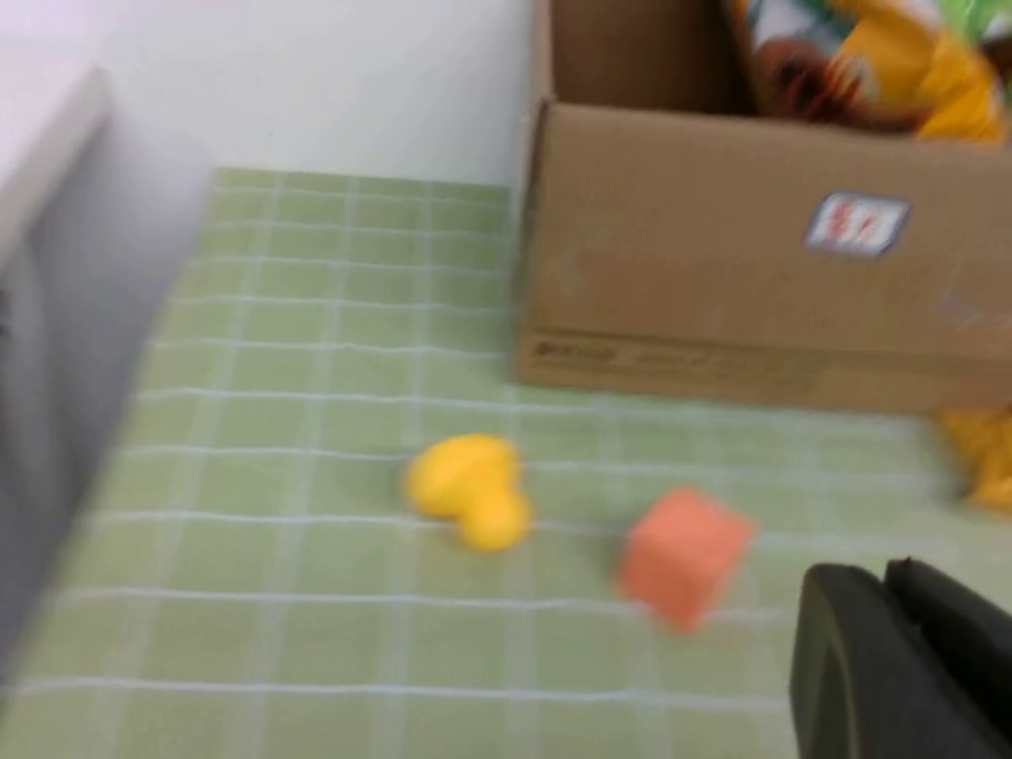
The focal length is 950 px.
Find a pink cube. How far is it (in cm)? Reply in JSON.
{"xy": [687, 546], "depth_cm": 37.6}
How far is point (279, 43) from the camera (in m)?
0.578
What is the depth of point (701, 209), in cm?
41.2
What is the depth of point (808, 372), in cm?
47.7
